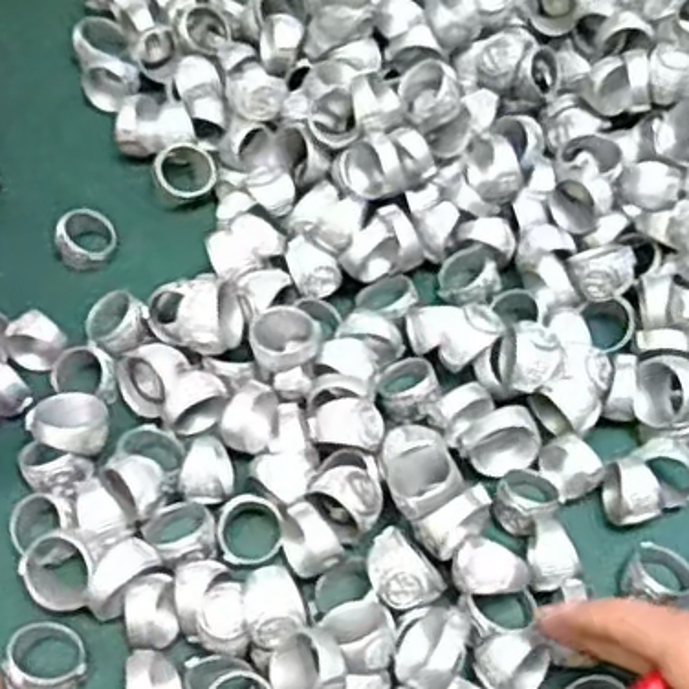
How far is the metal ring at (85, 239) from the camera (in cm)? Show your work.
Edges: (53, 239), (118, 239)
True size ≈ 2.8 cm
Size in the image = 118 - 53 = 65 px
Focal length ≈ 1030 px
Depth = focal length × true size / size in the image = 1030 × 2.8 / 65 = 44.4 cm
